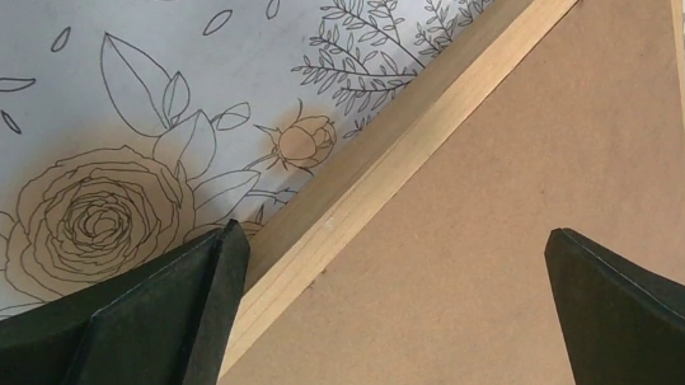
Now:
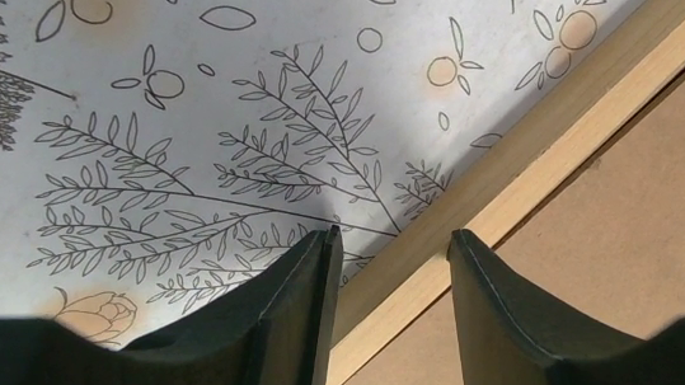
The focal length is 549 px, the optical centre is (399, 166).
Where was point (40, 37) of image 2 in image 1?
out of view
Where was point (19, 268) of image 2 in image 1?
[286, 70]
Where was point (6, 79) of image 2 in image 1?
out of view
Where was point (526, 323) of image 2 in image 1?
on the gripper
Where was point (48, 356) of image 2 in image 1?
on the gripper
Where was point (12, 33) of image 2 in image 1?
out of view
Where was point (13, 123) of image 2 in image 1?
out of view
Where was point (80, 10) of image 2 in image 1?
out of view
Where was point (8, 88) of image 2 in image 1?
out of view
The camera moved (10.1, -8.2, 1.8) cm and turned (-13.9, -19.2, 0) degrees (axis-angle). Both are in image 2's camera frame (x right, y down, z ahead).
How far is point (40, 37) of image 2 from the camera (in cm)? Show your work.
In image 1: out of view, so can't triangulate
Estimated depth ≈ 9.8 cm
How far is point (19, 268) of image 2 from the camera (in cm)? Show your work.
In image 1: (286, 70)
Lens distortion: small
Corrected for the turn = (286, 70) rotated by (13.9, 19.2, 0) degrees = (471, -75)
Parallax in x = 471 − 19 = 452 px
Pixels from centre = 471 − 399 = 72 px
Depth = (focal length × move right − pixels from centre × move ahead) / parallax = (549 × 10.1 − 72 × 1.8) / 452 = (5544.9 − 129.6) / 452 = 5415.3 / 452 = 12.0 cm
